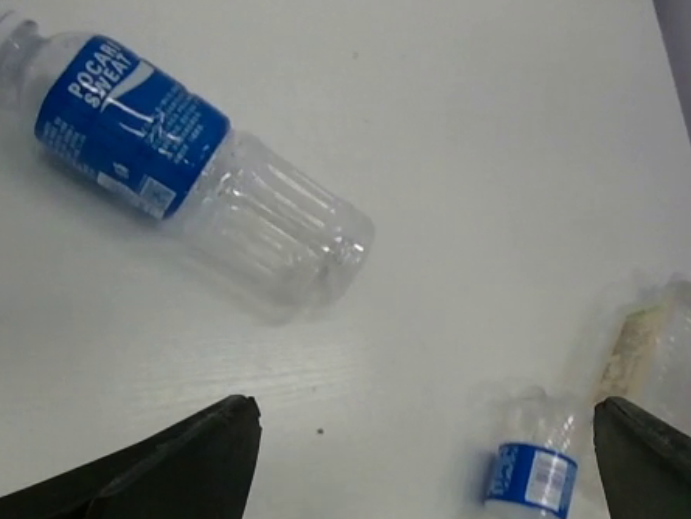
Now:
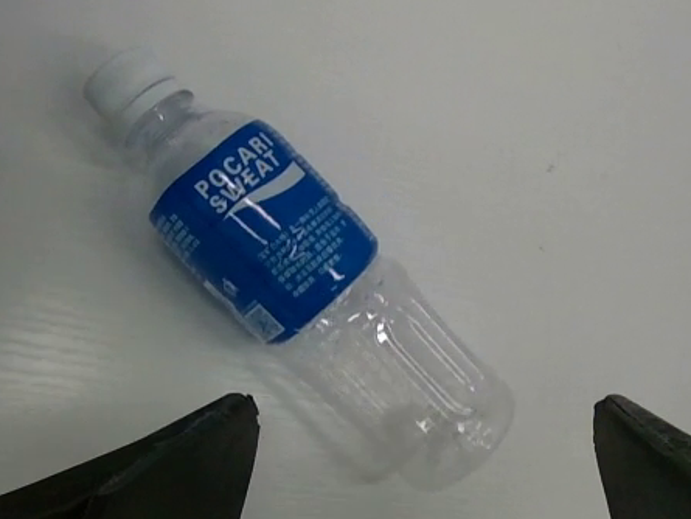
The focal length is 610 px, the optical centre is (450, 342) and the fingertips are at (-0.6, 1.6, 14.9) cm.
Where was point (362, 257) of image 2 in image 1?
[219, 127]
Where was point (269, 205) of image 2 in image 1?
[131, 96]
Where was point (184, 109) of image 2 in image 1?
[33, 36]
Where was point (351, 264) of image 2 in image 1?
[212, 134]
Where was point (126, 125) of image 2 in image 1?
out of view
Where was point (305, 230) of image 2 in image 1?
[168, 110]
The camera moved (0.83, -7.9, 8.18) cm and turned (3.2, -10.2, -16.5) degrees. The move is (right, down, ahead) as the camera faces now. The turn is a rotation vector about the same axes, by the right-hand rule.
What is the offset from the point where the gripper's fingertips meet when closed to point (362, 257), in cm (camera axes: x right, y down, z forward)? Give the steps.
In image 1: (219, 127)
Lens distortion: small
Corrected for the turn = (219, 127) rotated by (-3.2, 10.2, 16.5) degrees = (399, 134)
Disparity in y = 134 - 257 = -123 px
Pixels from centre = 134 - 342 = -208 px
Depth = (focal length * move down - pixels from centre * move ahead) / disparity = (610 * (-7.9) - (-208) * 8.18) / (-123) = (-4819 - (-1701.44)) / (-123) = -3117.56 / (-123) = 25.3 cm
Right of the camera = (x - centre x) * depth / focal length = (362 - 450) * 25.3 / 610 = -3.6 cm
Down from the camera = (y - centre y) * depth / focal length = (257 - 342) * 25.3 / 610 = -3.5 cm
From the fingertips = (right, down, depth) - fingertips = (-3.6, -3.5, 25.3) - (-0.6, 1.6, 14.9) = (-3.0, -5.1, 10.4) cm
Is that point where the fingertips would close? no
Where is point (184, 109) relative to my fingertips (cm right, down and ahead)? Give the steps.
In image 1: (33, 36)
Lens distortion: small
Corrected for the turn = (33, 36) rotated by (-3.2, 10.2, 16.5) degrees = (268, 21)
Disparity in y = 21 - 109 = -88 px
Pixels from centre = 21 - 342 = -321 px
Depth = (focal length * move down - pixels from centre * move ahead) / disparity = (610 * (-7.9) - (-321) * 8.18) / (-88) = (-4819 - (-2625.78)) / (-88) = -2193.22 / (-88) = 24.9 cm
Right of the camera ≈ -11.0 cm
Down from the camera ≈ -9.6 cm
From the fingertips = (right, down, depth) - fingertips = (-11.0, -9.6, 24.9) - (-0.6, 1.6, 14.9) = (-10.4, -11.2, 10.0) cm
Is that point where the fingertips would close? no
